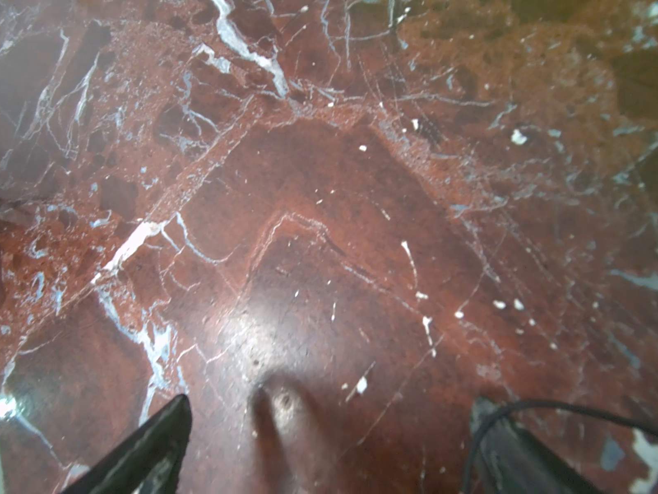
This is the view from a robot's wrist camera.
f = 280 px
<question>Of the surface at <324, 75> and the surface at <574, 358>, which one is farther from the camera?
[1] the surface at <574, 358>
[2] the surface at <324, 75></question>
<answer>[2] the surface at <324, 75></answer>
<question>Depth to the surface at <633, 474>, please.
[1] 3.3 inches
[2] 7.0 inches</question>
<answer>[1] 3.3 inches</answer>
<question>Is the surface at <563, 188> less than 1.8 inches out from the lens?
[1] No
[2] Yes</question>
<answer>[1] No</answer>
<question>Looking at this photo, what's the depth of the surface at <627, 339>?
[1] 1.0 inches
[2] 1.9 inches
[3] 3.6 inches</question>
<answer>[3] 3.6 inches</answer>
